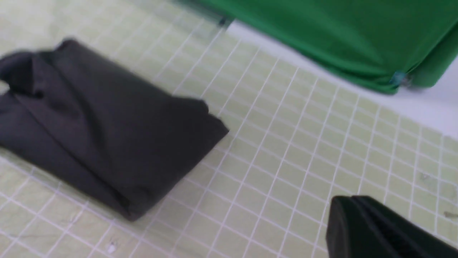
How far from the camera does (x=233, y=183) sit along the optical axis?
546 mm

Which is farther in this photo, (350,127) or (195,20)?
(195,20)

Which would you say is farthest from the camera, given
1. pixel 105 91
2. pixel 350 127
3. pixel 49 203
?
pixel 350 127

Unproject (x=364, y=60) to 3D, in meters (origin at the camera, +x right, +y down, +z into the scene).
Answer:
(0.285, -0.164, 0.722)

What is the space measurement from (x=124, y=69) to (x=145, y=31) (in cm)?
11.6

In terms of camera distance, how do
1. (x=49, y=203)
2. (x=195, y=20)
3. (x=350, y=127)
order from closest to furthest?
(x=49, y=203) → (x=350, y=127) → (x=195, y=20)

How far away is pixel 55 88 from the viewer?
0.518 metres

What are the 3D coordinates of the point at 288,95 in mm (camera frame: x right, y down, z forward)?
(110, -82, 677)

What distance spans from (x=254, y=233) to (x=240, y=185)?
3.17 inches

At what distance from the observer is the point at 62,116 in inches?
19.98

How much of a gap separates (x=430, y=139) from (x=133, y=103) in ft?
1.953

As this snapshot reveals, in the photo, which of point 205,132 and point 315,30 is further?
point 315,30

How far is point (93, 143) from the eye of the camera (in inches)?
19.49

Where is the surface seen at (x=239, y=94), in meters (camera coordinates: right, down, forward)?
(0.007, -0.082, 0.656)

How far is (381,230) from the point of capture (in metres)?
0.090

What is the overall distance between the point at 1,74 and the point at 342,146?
59.9cm

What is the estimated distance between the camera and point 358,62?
728mm

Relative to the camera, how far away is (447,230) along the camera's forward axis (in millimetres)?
567

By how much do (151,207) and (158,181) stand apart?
40 millimetres

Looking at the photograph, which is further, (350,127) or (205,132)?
(350,127)

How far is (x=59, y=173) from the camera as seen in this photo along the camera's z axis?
0.478 m

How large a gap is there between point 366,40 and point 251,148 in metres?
0.349

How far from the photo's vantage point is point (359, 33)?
0.683m
